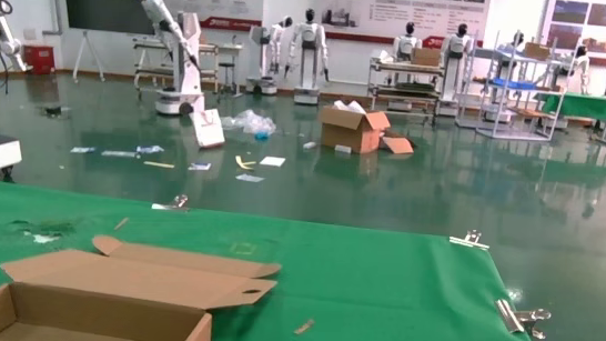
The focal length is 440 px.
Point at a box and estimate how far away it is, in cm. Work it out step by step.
Pixel: (349, 129)
Endpoints: (322, 127), (380, 133)
Apparent span = √((380 - 322)² + (133 - 127)²) = 58 px
Actual span ≈ 60.3 cm
Distance from the camera = focal length × actual span / apparent span = 440 × 60.3 / 58 = 457.4 cm
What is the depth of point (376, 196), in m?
3.360
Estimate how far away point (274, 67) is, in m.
6.262
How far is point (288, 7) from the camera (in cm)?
609.8
